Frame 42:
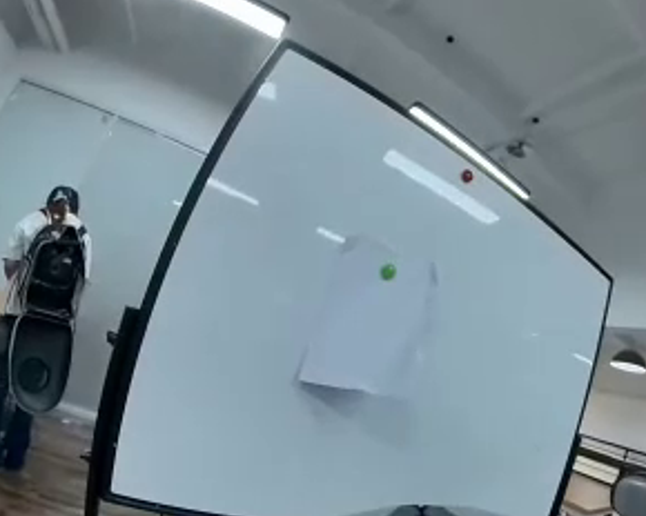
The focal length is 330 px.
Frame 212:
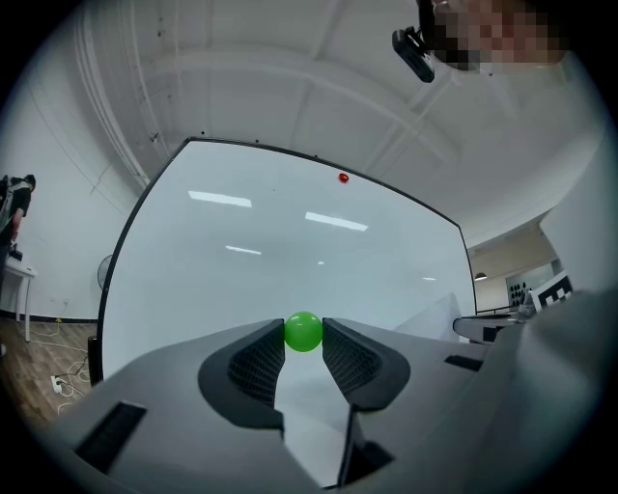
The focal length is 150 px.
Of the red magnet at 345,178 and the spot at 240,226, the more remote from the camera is the red magnet at 345,178.
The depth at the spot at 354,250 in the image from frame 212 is 0.295 m.
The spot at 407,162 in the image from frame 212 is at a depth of 2.024 m.
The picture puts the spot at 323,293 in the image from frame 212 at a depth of 0.246 m.
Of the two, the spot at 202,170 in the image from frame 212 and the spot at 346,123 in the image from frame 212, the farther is the spot at 346,123 in the image from frame 212.
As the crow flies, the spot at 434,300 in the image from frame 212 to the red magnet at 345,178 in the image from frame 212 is 0.415 m.
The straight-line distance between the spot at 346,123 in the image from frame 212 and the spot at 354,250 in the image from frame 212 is 2.273 m.
